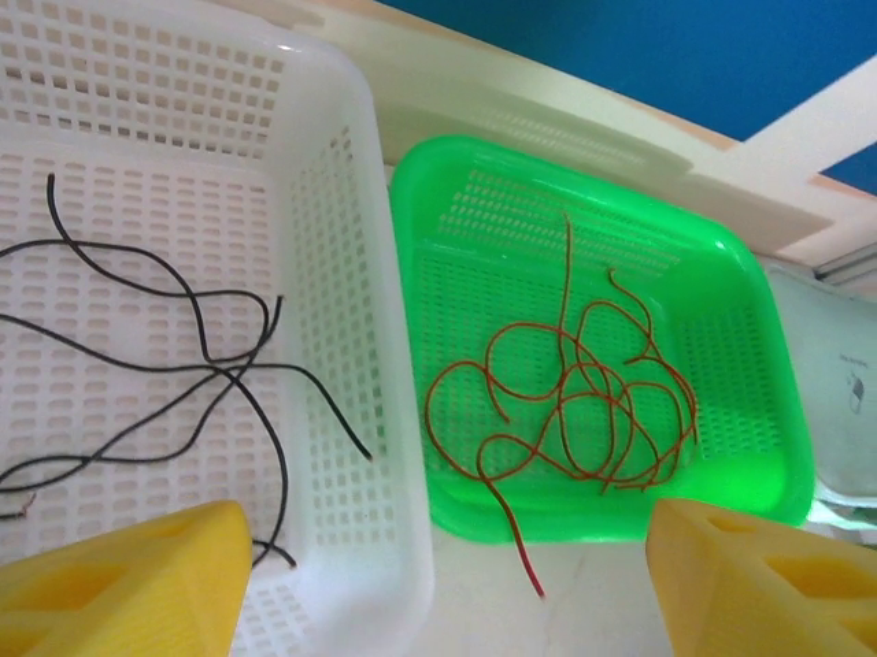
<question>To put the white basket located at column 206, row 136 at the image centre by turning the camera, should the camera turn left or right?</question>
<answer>Left</answer>
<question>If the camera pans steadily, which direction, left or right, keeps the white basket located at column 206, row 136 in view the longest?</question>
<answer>Left</answer>
